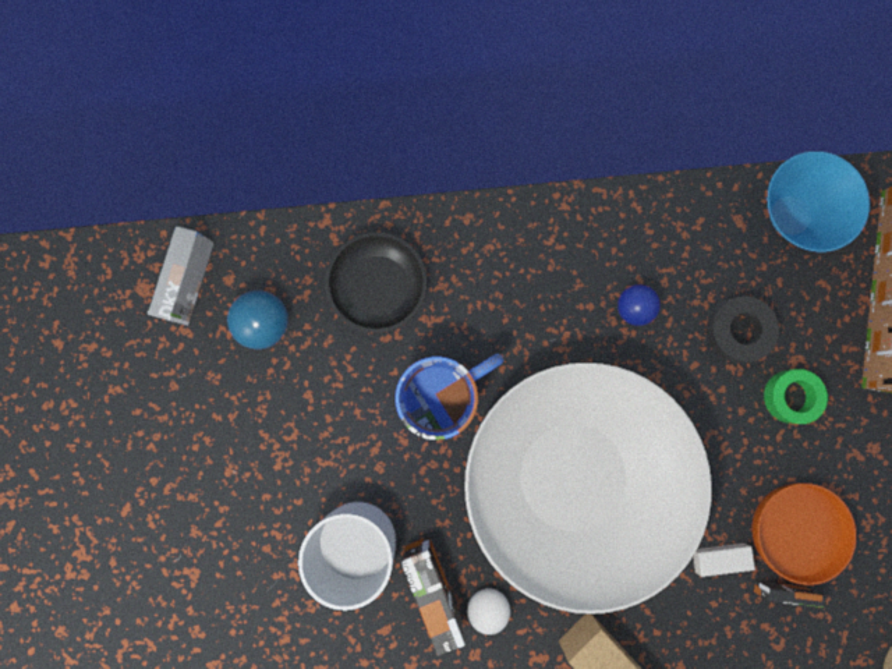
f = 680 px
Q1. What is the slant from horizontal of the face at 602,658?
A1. 0°.

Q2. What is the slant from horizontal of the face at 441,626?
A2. 0°.

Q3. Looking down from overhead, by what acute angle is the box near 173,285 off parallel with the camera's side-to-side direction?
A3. 74°.

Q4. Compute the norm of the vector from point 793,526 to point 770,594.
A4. 0.07 meters.

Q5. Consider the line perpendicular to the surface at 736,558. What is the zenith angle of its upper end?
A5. 0°.

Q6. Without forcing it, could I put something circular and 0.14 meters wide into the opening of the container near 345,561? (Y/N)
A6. N.

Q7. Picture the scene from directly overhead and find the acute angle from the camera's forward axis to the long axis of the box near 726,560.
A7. 79°.

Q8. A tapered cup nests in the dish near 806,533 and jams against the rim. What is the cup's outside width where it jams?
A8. 0.09 meters.

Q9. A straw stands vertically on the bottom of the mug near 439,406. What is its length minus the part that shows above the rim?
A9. 0.08 meters.

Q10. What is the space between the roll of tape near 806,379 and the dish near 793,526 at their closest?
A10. 0.06 meters.

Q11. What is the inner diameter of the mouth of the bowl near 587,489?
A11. 0.21 meters.

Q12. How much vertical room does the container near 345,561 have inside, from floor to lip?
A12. 0.08 meters.

